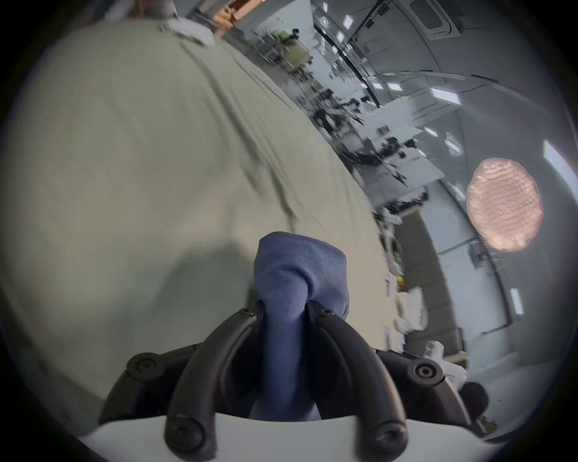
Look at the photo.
From the camera, the spot at pixel <410, 191> is more distant than the spot at pixel <272, 180> by 213.7 cm.
Relative to the camera, the spot at pixel <382, 264> sits at a depth of 76.6 cm.
Between the spot at pixel <423, 160> and the spot at pixel <263, 180>, the one more in the foreground is the spot at pixel <263, 180>.
The range from the camera to the spot at pixel <402, 309> is 75.1 cm.
The camera is separated from the spot at pixel <238, 130> by 28.5 cm.
The distance from the spot at pixel <410, 191> to the spot at pixel <272, 180> is 309.0 cm.
